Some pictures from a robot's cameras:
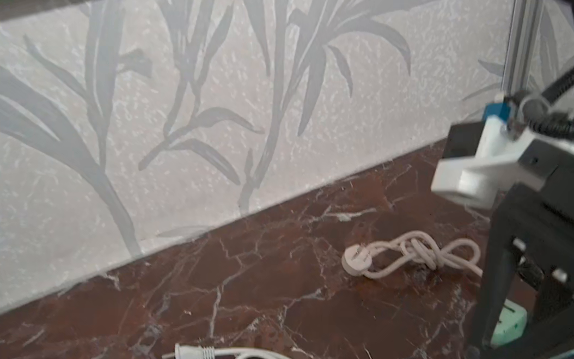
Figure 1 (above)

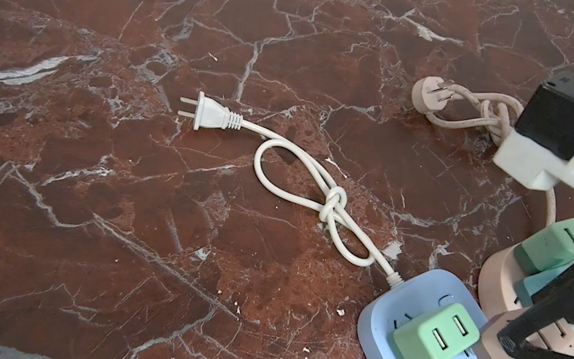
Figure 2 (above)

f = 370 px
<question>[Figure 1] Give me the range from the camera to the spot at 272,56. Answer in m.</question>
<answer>About 0.609 metres</answer>
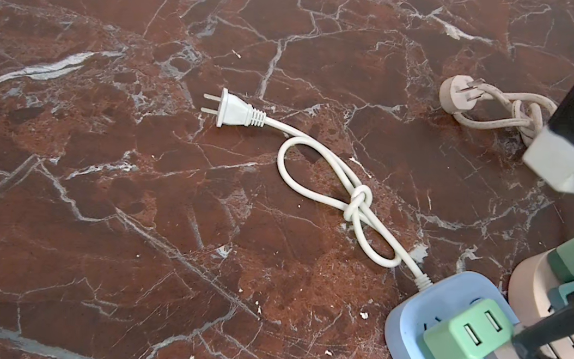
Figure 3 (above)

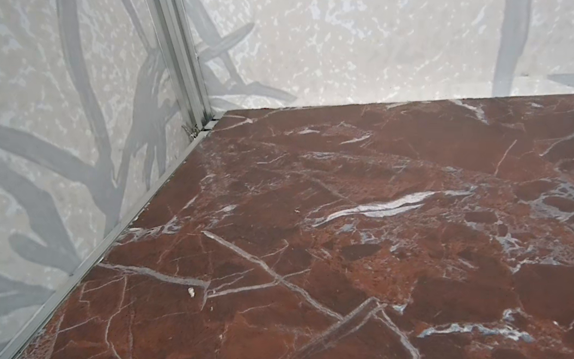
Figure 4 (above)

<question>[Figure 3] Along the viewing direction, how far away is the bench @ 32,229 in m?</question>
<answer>About 0.268 metres</answer>
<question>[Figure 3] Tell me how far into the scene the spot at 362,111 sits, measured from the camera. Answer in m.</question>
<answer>About 0.394 metres</answer>
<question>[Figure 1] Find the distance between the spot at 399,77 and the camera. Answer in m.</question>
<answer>About 0.719 metres</answer>
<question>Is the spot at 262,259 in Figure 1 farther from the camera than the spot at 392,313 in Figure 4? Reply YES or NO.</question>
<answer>YES</answer>
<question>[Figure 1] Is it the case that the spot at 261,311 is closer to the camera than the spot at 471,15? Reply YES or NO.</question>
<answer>YES</answer>
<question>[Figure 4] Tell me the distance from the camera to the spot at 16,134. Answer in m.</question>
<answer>About 0.314 metres</answer>
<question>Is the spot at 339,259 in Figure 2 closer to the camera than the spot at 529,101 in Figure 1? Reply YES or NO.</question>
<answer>NO</answer>
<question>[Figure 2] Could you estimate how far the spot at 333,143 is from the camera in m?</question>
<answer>About 0.382 metres</answer>
